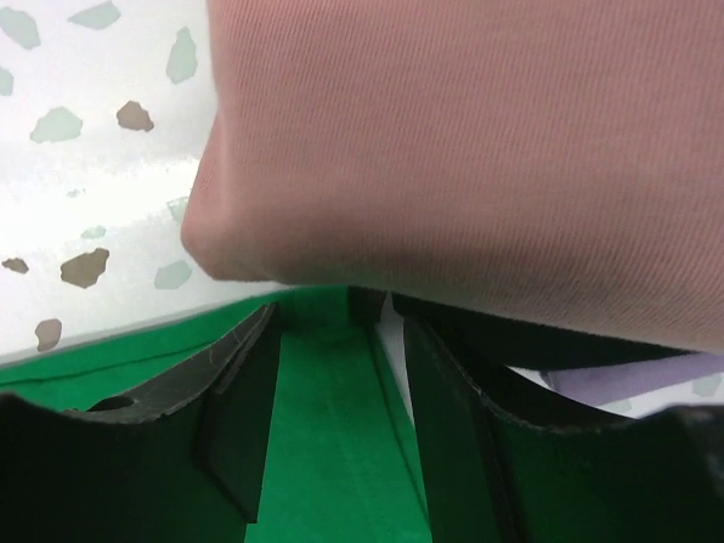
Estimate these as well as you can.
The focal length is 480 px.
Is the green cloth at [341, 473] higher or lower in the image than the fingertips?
Lower.
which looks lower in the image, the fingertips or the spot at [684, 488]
The spot at [684, 488].
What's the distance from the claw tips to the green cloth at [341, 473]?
0.062m.
